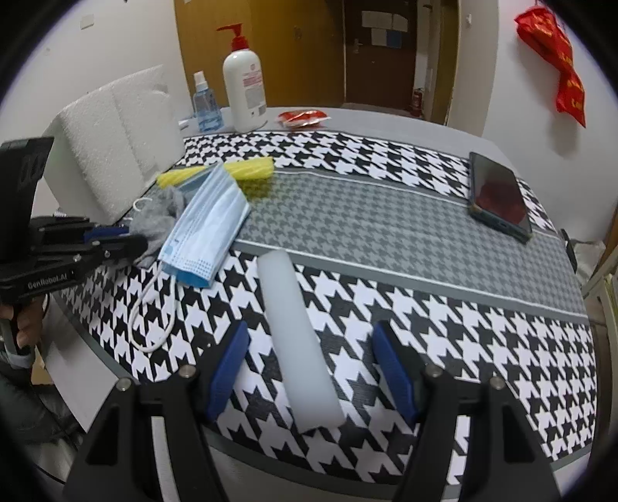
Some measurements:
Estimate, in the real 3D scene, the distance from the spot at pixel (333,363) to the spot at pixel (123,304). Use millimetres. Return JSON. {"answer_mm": 165}
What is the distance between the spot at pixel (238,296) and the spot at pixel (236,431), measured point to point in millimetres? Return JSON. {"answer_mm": 83}
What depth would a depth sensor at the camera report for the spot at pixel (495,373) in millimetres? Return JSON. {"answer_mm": 98}
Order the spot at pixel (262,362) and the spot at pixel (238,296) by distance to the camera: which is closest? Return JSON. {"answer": "spot at pixel (262,362)"}
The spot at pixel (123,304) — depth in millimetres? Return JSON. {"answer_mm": 144}
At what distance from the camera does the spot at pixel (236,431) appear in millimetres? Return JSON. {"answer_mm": 93}
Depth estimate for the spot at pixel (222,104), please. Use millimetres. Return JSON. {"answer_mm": 1270}
